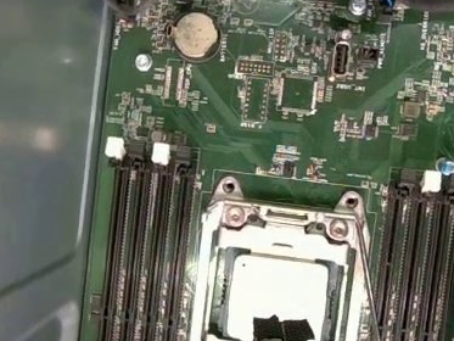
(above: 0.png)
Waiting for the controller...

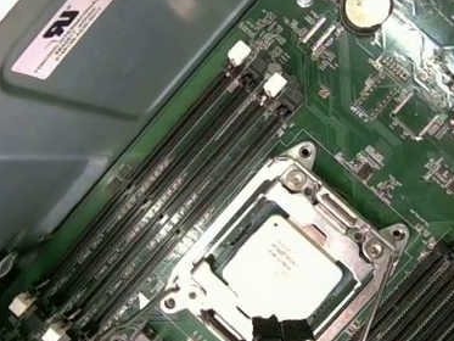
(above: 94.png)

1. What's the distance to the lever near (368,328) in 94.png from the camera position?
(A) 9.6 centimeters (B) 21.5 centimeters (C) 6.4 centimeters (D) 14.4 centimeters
(B)
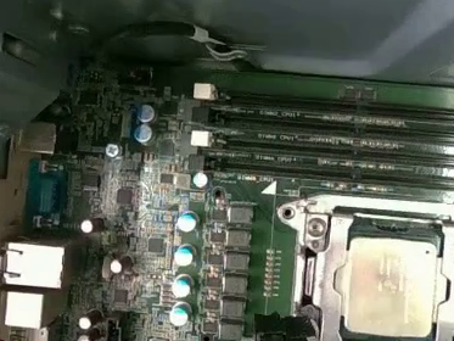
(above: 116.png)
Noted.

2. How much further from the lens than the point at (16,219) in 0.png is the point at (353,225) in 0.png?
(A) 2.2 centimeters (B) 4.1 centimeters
(B)
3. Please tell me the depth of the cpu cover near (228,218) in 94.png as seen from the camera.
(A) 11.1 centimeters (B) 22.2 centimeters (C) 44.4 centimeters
(B)
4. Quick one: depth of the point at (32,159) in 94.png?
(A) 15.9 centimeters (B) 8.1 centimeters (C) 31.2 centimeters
(A)
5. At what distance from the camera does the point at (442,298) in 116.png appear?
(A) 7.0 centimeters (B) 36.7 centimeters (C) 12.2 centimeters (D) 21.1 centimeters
(D)
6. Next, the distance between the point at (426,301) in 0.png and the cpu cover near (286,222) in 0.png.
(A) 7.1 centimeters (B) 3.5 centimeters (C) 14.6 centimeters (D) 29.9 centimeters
(A)
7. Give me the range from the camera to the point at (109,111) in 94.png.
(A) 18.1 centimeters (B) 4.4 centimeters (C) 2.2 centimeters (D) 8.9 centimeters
(A)
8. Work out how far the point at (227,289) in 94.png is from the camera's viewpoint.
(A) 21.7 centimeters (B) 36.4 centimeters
(A)
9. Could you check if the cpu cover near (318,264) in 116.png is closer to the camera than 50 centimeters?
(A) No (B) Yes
(B)
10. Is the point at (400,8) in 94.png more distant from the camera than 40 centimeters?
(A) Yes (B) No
(B)
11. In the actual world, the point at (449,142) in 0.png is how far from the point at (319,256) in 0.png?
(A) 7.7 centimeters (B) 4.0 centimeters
(A)
